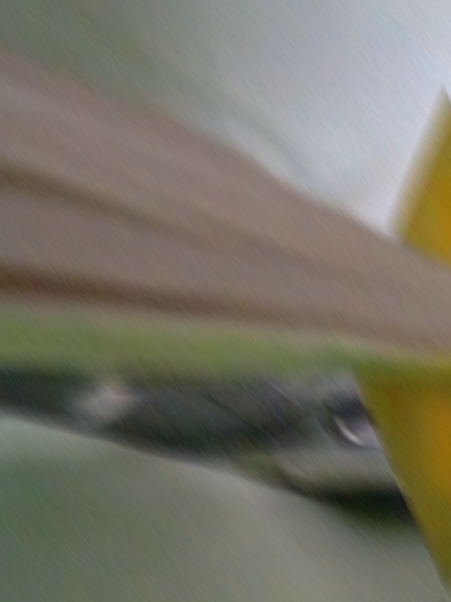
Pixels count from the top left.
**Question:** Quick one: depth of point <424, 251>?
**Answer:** Somewhere near 3.0 inches.

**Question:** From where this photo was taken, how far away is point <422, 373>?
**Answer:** Around 2.9 inches.

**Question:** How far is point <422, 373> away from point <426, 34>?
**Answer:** Roughly 5.6 inches.

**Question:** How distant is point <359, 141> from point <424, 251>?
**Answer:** About 5.9 inches, straight-line.

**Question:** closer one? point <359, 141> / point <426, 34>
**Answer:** Should be point <426, 34>.

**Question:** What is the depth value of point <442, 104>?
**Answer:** 8.2 inches, roughly.

